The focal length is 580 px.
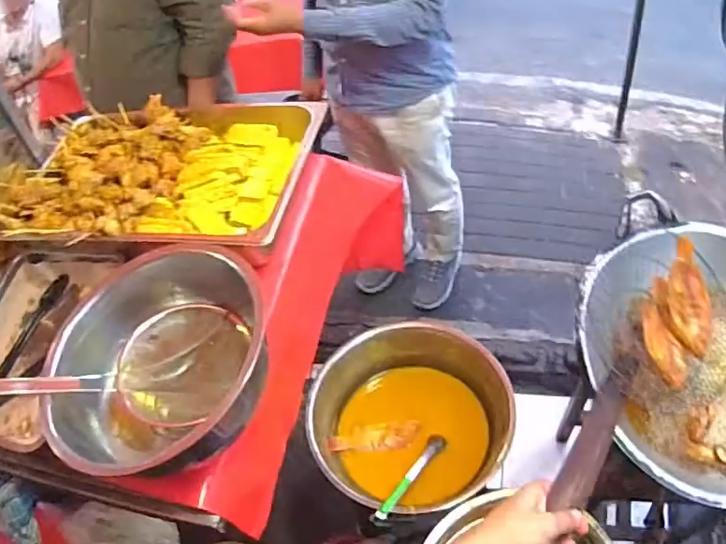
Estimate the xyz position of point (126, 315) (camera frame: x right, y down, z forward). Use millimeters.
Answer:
(-326, 54, 748)

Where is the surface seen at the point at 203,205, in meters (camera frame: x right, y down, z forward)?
(-0.238, -0.104, 0.843)

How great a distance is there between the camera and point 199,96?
1.301 m

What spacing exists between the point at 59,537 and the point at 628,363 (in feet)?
3.460

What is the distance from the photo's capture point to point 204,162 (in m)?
0.885

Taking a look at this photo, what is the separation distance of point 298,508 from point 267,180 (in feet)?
3.040

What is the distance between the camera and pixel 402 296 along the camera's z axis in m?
1.917

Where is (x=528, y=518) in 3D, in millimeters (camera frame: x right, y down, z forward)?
(146, 213, 456)

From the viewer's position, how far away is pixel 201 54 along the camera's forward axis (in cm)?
125.6

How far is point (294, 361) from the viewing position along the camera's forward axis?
84.4 centimetres

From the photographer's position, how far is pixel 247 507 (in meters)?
0.702

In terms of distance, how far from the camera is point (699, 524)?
1246 mm

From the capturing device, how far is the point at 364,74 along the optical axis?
1.313 m

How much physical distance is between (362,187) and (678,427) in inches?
26.64

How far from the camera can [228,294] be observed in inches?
31.21
